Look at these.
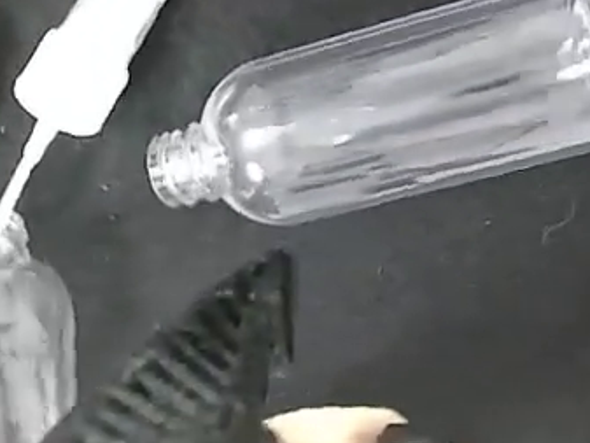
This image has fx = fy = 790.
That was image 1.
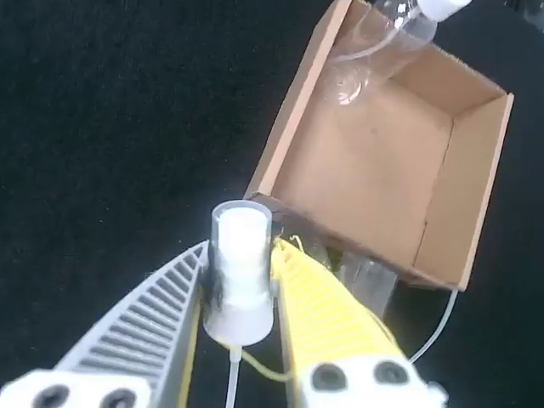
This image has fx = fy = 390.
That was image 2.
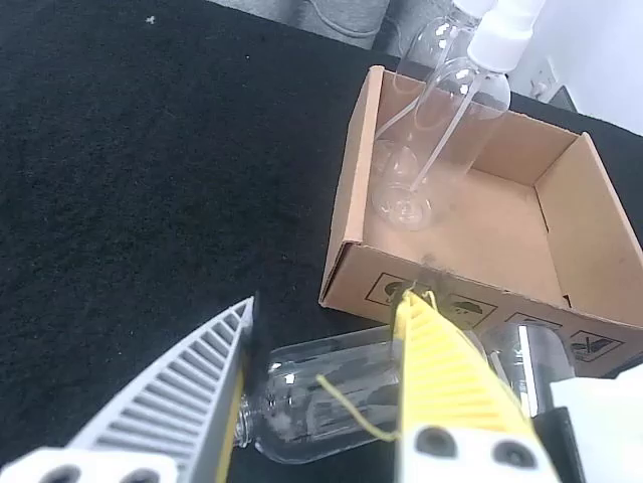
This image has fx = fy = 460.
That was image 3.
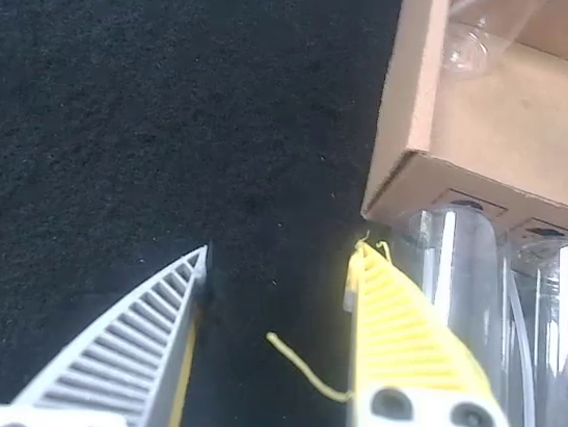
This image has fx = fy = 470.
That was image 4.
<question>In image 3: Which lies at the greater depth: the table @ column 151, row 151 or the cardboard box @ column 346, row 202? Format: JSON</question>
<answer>{"answer": "table"}</answer>
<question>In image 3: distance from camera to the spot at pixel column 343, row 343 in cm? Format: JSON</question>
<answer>{"answer_cm": 18.4}</answer>
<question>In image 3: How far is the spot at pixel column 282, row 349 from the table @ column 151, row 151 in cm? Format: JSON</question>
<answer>{"answer_cm": 15.5}</answer>
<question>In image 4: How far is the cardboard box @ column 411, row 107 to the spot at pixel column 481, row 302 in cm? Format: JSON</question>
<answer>{"answer_cm": 7.2}</answer>
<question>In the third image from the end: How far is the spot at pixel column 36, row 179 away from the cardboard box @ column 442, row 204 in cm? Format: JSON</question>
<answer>{"answer_cm": 29.9}</answer>
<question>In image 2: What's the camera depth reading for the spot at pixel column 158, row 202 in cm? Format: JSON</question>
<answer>{"answer_cm": 26.5}</answer>
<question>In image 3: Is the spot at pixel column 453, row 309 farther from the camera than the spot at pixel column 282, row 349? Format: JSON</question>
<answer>{"answer": true}</answer>
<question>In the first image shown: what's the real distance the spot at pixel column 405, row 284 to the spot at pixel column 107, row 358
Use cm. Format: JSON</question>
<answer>{"answer_cm": 9.8}</answer>
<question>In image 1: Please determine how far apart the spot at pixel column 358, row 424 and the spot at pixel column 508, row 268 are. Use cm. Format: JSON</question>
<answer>{"answer_cm": 7.5}</answer>
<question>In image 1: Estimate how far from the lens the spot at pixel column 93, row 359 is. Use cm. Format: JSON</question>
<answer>{"answer_cm": 26.2}</answer>
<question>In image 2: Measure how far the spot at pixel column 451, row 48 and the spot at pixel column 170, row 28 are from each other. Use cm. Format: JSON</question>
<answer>{"answer_cm": 25.6}</answer>
